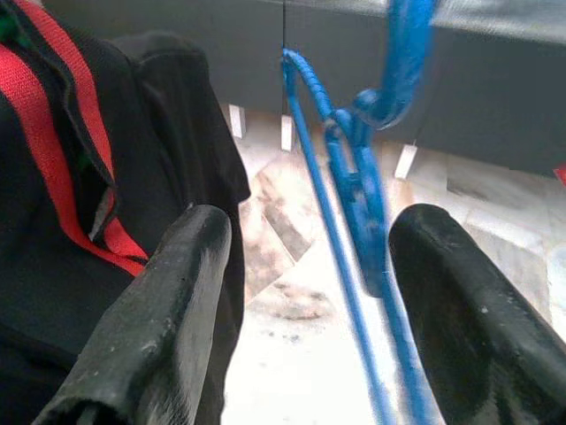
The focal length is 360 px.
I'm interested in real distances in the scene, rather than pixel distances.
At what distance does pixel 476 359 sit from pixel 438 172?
1.206 m

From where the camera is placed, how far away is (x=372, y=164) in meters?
0.103

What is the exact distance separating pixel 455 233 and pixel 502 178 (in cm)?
126.2

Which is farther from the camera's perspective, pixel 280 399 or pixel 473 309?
pixel 280 399

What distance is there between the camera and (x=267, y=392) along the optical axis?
74.6cm

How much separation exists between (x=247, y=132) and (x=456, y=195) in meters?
0.740

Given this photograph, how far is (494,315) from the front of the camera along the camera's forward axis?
0.061 meters

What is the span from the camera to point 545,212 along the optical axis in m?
1.056

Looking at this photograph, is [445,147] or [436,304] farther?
[445,147]

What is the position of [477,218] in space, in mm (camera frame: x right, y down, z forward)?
(576, 8, 1043)

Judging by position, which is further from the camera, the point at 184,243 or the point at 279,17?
the point at 279,17

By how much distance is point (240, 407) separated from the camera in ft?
2.385

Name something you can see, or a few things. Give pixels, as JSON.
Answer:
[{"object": "blue hanger", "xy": [359, 190]}]

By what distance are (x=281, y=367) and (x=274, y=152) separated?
0.708 m

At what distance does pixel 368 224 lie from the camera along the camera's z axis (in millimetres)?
101

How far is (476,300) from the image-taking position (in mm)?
64

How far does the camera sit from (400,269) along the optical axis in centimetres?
9.7

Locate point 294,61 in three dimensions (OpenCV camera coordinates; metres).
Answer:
(0.006, -0.086, 0.196)
